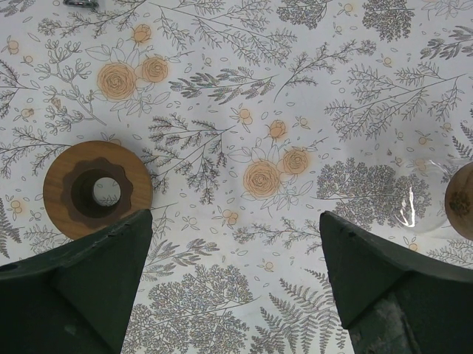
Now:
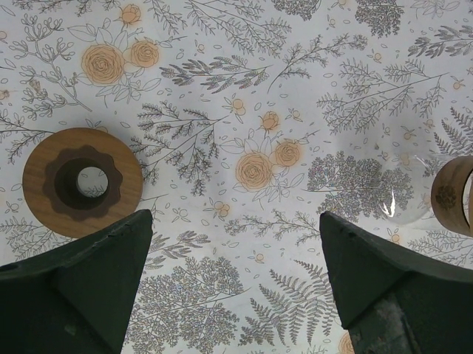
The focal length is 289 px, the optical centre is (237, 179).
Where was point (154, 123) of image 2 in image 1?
[163, 135]
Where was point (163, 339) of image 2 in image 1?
[174, 346]
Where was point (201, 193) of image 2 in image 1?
[209, 202]
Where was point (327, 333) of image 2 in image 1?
[341, 346]
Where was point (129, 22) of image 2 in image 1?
[140, 41]
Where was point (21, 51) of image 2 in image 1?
[45, 72]
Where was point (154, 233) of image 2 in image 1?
[165, 241]
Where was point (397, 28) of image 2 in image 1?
[408, 31]
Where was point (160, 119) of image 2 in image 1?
[169, 131]
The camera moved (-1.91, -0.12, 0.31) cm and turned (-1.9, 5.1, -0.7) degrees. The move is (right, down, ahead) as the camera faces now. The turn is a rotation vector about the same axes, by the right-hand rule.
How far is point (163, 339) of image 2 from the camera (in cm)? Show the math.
In image 1: (174, 346)
Lens distortion: small
Without the rotation = (174, 346) rotated by (1.9, -5.1, 0.7) degrees = (146, 336)
Shift in x = 146 − 163 = -17 px
Pixels from centre = 146 − 237 = -91 px
Depth = (focal length × move right − pixels from centre × move ahead) / shift = (289 × (-1.91) − (-91) × 0.31) / (-17) = (-551.99 − (-28.21)) / (-17) = -523.78 / (-17) = 30.8 cm
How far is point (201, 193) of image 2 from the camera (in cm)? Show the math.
In image 1: (209, 202)
Lens distortion: small
Without the rotation = (209, 202) rotated by (1.9, -5.1, 0.7) degrees = (183, 192)
Shift in x = 183 − 201 = -18 px
Pixels from centre = 183 − 237 = -54 px
Depth = (focal length × move right − pixels from centre × move ahead) / shift = (289 × (-1.91) − (-54) × 0.31) / (-18) = (-551.99 − (-16.74)) / (-18) = -535.25 / (-18) = 29.7 cm
